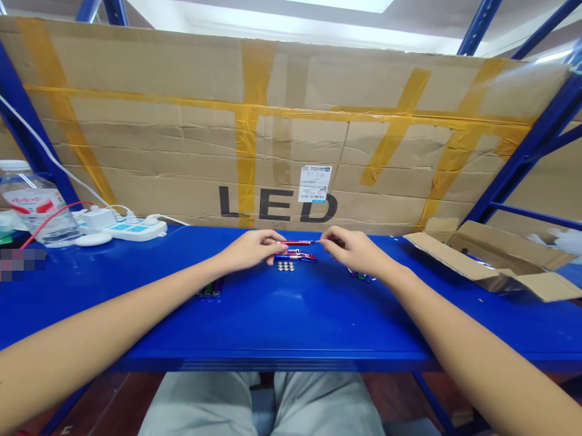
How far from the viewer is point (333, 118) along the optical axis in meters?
0.424

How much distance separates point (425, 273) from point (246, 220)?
479 millimetres

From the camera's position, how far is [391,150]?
46.0 cm

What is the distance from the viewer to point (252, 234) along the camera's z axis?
0.326m

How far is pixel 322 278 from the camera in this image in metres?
0.376

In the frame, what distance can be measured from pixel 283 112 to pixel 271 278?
0.460m

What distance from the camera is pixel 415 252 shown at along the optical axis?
528 mm

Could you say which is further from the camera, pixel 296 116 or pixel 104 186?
pixel 104 186

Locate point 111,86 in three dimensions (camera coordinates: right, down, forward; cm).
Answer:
(-35.8, -34.6, 36.8)

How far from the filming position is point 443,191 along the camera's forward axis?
1.806 ft

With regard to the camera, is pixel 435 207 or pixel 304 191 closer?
pixel 304 191

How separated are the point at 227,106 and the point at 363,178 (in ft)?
1.248

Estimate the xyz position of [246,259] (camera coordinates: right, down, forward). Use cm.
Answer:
(-7.1, 8.6, 29.7)

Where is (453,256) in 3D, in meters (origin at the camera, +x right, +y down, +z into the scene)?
(0.348, 0.109, 0.423)

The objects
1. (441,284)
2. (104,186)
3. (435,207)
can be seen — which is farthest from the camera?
(435,207)

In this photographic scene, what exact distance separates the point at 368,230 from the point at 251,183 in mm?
398

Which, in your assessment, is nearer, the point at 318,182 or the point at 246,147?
the point at 246,147

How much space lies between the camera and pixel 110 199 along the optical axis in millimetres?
504

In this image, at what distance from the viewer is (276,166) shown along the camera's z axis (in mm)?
477

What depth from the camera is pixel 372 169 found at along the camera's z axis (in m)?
0.485

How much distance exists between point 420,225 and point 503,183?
0.236 metres

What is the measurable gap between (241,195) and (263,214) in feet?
0.311

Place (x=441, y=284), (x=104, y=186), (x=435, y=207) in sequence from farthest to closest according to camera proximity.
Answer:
(x=435, y=207), (x=104, y=186), (x=441, y=284)
